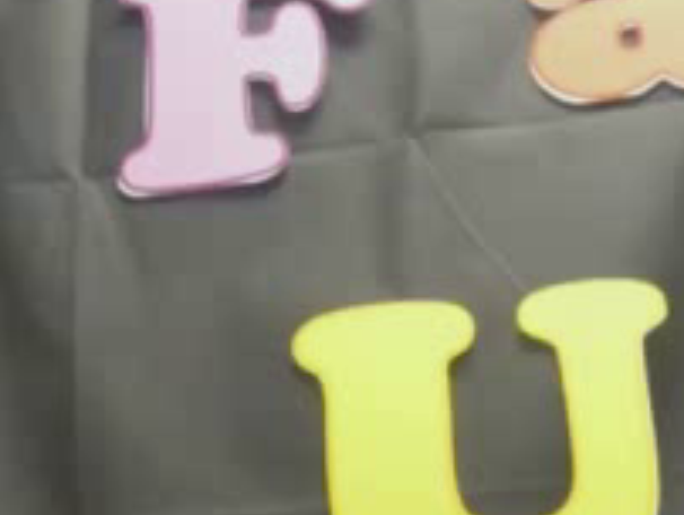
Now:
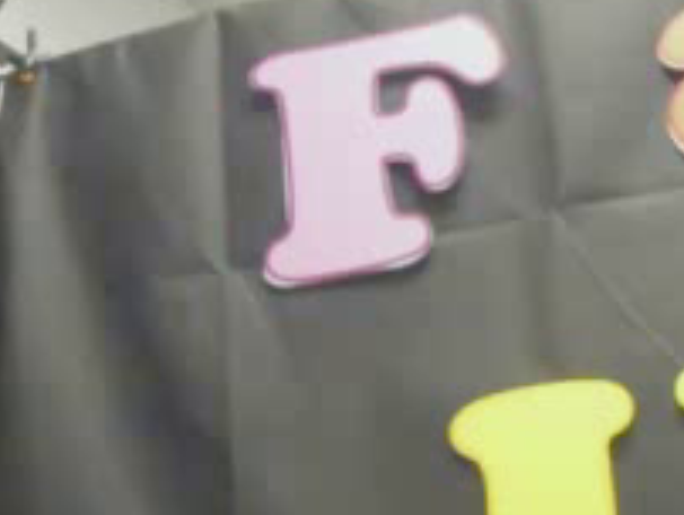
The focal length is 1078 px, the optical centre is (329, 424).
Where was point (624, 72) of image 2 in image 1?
[491, 10]
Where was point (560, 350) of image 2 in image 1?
[405, 272]
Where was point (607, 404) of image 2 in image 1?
[449, 326]
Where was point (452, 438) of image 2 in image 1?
[293, 352]
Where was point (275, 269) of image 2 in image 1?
[130, 180]
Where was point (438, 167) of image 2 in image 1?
[298, 88]
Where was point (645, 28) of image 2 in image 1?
out of view
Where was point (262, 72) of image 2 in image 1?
out of view
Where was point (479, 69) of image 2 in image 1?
out of view
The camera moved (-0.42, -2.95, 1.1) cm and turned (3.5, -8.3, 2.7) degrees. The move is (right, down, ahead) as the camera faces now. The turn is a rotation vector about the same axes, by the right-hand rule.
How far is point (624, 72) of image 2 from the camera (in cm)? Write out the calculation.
In image 1: (491, 10)
Lens distortion: too large to triangulate
Depth by eye ≈ 109.7 cm
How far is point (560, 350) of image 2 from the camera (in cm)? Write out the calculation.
In image 1: (405, 272)
Lens distortion: too large to triangulate
Depth by eye ≈ 101.9 cm
